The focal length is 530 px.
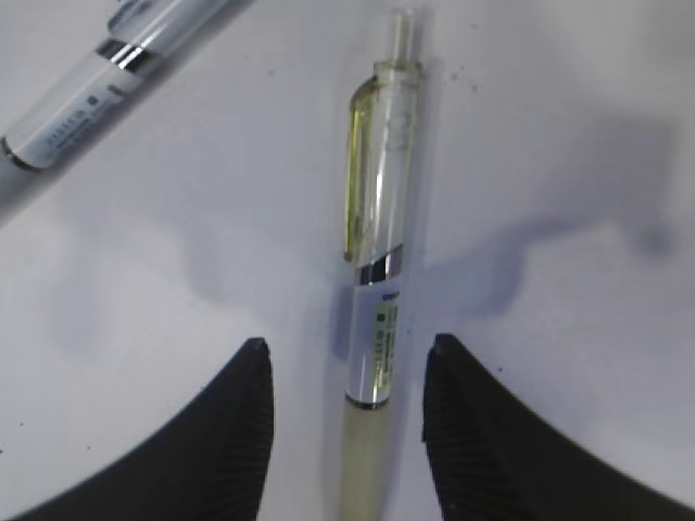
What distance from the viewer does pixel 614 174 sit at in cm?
12.9

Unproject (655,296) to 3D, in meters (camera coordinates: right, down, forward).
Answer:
(0.077, 0.014, 0.136)

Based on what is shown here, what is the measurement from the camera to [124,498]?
6.2 cm

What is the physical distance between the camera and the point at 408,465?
0.152 meters

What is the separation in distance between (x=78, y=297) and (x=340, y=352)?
7.2cm

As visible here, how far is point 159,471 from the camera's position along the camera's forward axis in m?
0.069

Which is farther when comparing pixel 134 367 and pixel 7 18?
pixel 134 367

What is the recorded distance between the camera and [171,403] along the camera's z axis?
0.152 m

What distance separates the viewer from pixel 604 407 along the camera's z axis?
14.4cm

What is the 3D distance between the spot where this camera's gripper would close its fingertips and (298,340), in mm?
27

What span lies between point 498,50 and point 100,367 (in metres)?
0.134

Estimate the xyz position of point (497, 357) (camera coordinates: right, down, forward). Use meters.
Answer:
(0.040, 0.031, 0.143)

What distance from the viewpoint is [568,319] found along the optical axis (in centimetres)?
13.9

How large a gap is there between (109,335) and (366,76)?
98mm

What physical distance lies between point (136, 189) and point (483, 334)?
98mm

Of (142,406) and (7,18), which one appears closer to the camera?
(7,18)

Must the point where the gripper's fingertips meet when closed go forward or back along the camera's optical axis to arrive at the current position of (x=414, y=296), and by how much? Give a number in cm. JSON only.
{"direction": "forward", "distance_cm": 1.9}

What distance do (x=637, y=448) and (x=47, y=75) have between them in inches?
7.15

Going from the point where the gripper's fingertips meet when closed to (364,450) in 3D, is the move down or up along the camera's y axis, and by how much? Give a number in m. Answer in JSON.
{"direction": "down", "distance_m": 0.030}

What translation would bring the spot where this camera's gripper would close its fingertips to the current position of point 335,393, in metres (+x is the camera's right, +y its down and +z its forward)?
(-0.003, 0.017, 0.027)

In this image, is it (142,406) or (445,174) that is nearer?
(445,174)

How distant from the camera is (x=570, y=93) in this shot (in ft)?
0.412

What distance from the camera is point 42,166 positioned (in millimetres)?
130

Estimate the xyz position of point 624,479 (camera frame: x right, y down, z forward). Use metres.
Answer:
(0.035, 0.031, 0.068)
